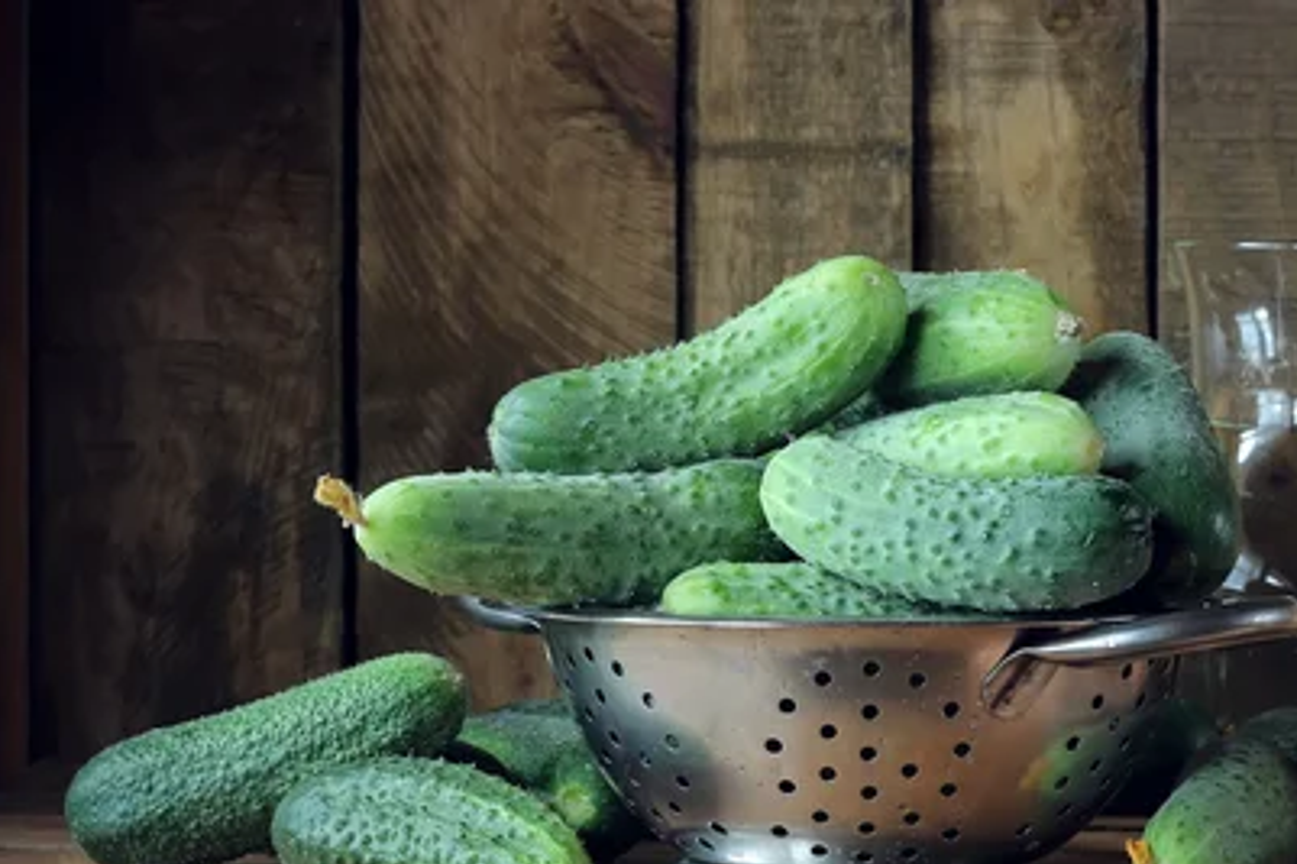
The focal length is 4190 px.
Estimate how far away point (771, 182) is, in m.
1.80
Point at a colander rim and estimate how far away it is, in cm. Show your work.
Pixel: (787, 622)
Opposite edges: (464, 603), (1143, 616)
Size in the image = sqrt((1143 - 464)^2 + (616 - 603)^2) = 679 px
Real size ≈ 23.3 cm
Distance = focal length * real size / size in the image = 4190 * 23.3 / 679 = 143.8 cm
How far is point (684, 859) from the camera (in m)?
1.49
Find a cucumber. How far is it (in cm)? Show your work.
Pixel: (557, 529)
Opposite edges: (321, 503), (768, 525)
Size in the image = sqrt((768 - 321)^2 + (525 - 503)^2) = 448 px
Real size ≈ 15.3 cm
Distance = focal length * real size / size in the image = 4190 * 15.3 / 448 = 143.1 cm
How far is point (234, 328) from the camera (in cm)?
179.8
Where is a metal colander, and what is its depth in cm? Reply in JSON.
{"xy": [868, 745], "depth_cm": 141.7}
